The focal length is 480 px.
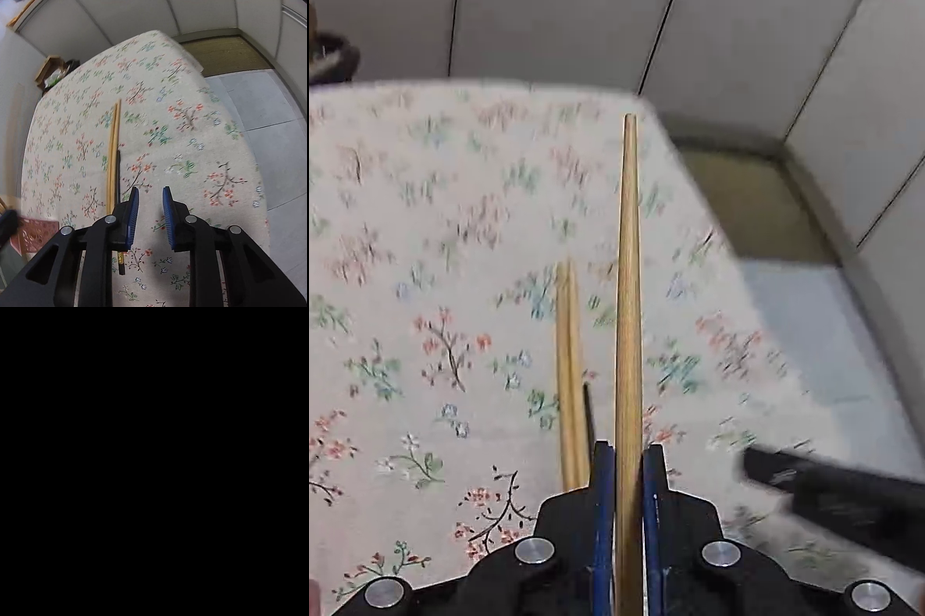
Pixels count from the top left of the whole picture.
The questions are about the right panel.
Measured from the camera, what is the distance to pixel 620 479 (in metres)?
0.119

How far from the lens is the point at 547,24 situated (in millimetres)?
816

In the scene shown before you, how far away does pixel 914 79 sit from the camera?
72.4 cm

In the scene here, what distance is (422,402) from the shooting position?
0.904 ft

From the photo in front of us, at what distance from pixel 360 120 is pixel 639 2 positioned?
0.636 meters

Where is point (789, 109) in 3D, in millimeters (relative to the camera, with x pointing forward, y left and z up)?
(1071, -422, 501)

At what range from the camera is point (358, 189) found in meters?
0.366

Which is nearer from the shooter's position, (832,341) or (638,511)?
(638,511)

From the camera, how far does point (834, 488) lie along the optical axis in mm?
150

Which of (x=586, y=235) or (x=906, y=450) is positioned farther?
(x=906, y=450)

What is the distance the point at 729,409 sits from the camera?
326mm

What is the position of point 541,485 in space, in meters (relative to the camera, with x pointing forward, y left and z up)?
(0.263, 0.044, -0.102)

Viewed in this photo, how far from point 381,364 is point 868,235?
0.926 meters

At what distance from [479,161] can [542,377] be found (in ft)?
0.745

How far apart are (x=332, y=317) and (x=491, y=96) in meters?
0.312

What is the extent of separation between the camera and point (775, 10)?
0.846m

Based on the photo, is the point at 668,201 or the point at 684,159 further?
the point at 684,159
